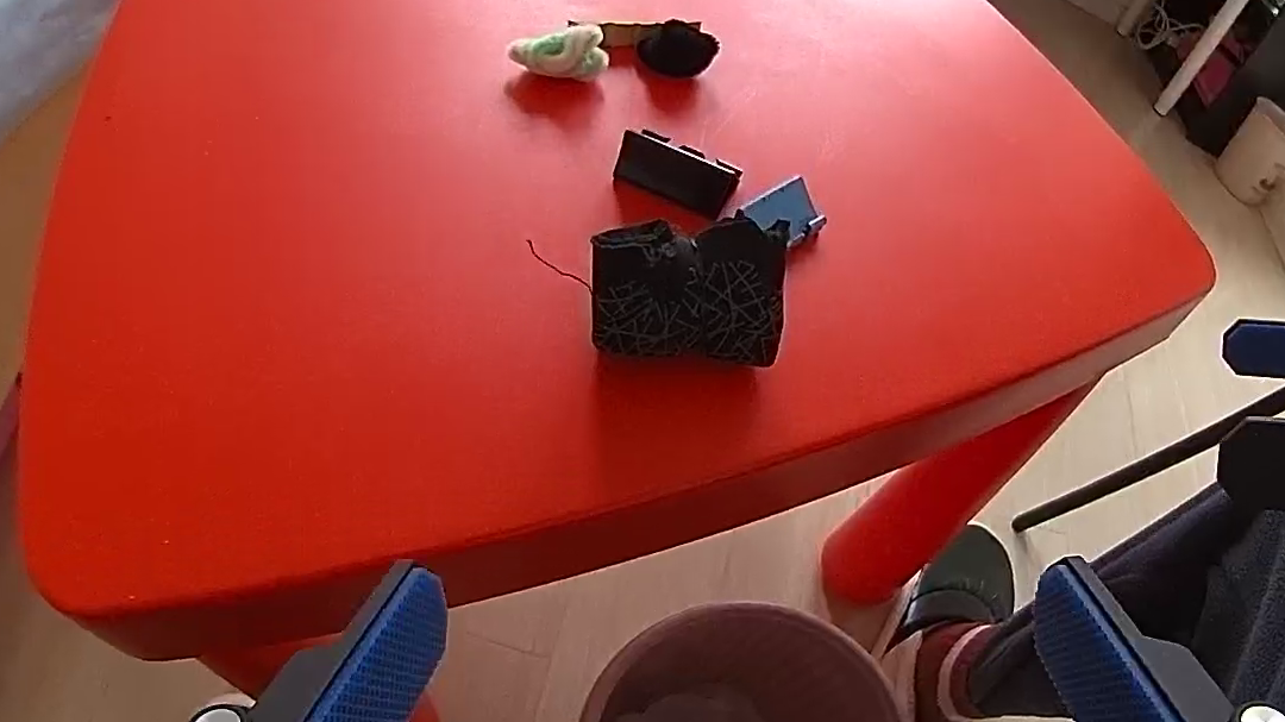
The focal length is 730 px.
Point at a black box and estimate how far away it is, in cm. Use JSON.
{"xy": [674, 169], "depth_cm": 23.9}
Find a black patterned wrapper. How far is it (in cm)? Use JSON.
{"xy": [688, 306], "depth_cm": 19.2}
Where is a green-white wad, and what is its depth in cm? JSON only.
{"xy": [560, 50], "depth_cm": 26.1}
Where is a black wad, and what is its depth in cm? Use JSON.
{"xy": [679, 48], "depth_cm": 28.0}
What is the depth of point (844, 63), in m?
0.331
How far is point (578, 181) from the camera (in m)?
0.242
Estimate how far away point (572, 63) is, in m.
0.261
